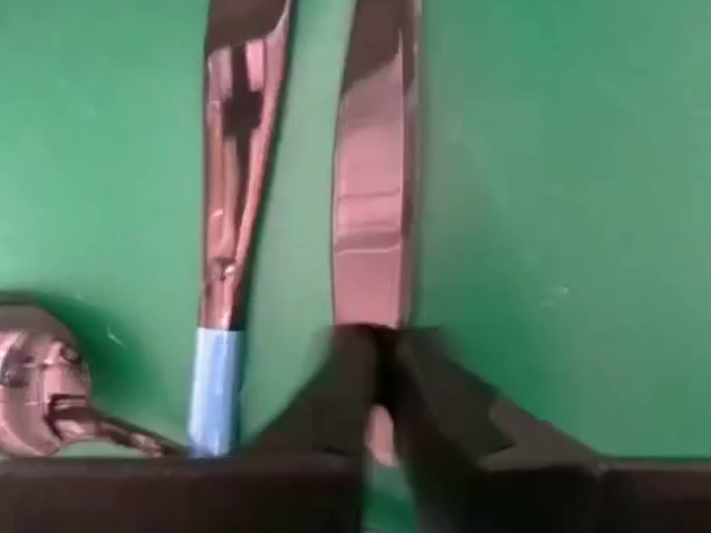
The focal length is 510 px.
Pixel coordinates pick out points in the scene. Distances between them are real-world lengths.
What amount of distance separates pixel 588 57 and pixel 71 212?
9.3 cm

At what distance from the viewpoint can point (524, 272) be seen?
86 millimetres

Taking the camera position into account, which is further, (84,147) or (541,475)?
(84,147)

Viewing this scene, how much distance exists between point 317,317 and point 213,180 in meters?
0.03

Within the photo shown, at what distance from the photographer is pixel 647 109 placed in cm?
8.2

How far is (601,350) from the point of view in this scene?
8.5 centimetres

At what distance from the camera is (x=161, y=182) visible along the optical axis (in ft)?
0.30

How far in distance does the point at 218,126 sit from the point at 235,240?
20 millimetres

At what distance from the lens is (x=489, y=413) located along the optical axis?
0.225 feet

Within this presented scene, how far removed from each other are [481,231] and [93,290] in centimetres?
7.1

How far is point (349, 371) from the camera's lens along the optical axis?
0.267 ft

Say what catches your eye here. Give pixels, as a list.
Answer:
- knife (374, 166)

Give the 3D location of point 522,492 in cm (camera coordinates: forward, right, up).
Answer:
(5.0, 1.6, -2.2)

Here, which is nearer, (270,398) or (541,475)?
(541,475)

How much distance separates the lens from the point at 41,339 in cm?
9.3

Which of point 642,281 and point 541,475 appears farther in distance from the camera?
point 642,281

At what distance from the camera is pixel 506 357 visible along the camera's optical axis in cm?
8.7

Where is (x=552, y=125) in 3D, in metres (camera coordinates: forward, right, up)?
(0.083, 0.032, 0.023)
